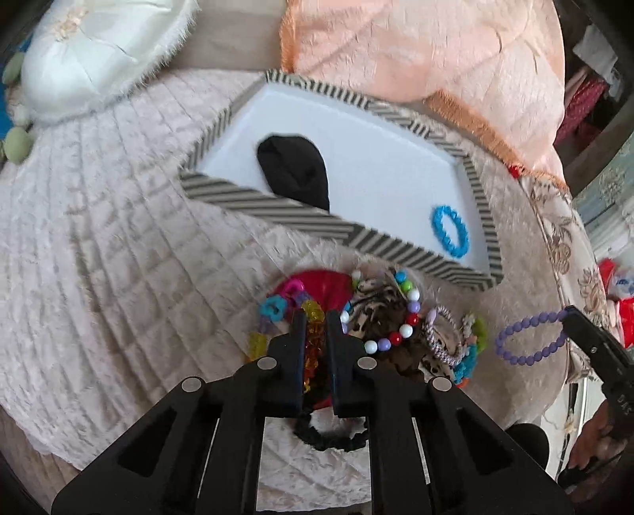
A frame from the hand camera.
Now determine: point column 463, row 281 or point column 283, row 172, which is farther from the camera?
Point column 463, row 281
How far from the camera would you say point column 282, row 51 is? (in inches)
11.8 inches
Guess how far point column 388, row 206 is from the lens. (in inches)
9.6 inches
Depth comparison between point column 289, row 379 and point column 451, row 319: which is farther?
Point column 451, row 319
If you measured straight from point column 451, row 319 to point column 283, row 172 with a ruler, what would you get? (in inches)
7.5 inches
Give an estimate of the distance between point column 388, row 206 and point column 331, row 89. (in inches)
7.5 inches
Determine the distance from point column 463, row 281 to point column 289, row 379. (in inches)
8.6 inches
